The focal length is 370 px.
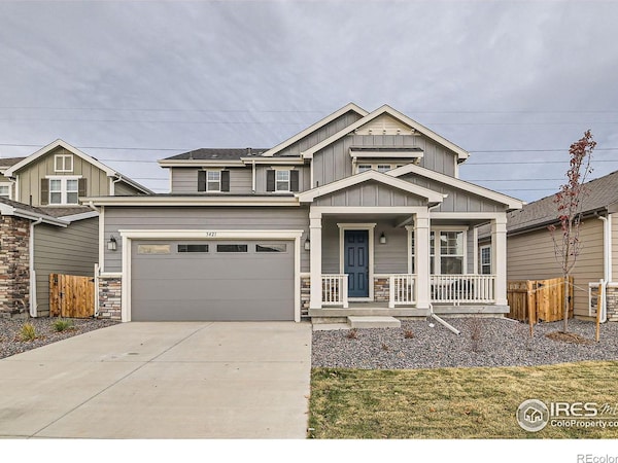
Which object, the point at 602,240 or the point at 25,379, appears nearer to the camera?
the point at 25,379

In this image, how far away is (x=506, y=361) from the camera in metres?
5.82

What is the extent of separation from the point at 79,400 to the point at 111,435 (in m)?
1.15

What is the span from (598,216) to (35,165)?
793 inches

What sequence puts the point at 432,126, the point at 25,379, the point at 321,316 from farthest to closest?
the point at 432,126, the point at 321,316, the point at 25,379

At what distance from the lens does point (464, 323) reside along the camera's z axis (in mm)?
9207

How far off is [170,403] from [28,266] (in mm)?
9240

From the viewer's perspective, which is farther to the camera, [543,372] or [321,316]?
[321,316]

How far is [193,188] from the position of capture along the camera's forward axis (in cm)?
1510

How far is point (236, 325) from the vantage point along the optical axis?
921 centimetres

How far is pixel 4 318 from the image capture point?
10101 millimetres

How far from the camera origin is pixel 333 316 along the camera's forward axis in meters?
9.35

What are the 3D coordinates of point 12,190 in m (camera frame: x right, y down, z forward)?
(-12.36, -1.70, 15.66)

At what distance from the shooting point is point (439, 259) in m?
11.9

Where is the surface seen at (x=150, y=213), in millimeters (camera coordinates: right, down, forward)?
(-4239, -485, 10017)

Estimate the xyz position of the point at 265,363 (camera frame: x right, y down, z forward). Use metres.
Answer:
(-0.68, 2.06, 5.80)

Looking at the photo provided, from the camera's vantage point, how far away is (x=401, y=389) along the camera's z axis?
4.55m

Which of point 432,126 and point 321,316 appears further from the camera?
point 432,126

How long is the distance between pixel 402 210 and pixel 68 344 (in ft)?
25.8

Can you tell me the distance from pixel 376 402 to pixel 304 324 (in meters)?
5.24

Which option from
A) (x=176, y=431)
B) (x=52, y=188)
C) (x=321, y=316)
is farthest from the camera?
(x=52, y=188)

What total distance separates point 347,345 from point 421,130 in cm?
901

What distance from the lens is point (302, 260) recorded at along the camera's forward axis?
9.89 m
